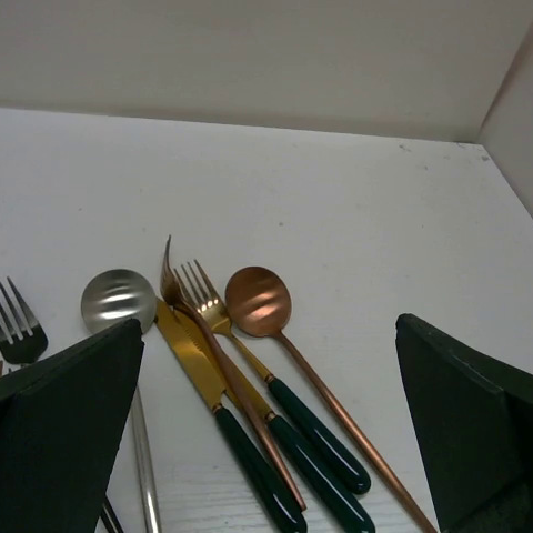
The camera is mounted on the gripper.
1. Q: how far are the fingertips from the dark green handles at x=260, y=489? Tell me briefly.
Straight-line range from the fingertips to the dark green handles at x=260, y=489: 13.4 cm.
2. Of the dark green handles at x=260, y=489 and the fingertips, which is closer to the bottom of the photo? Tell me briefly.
The dark green handles at x=260, y=489 is closer to the bottom edge than the fingertips.
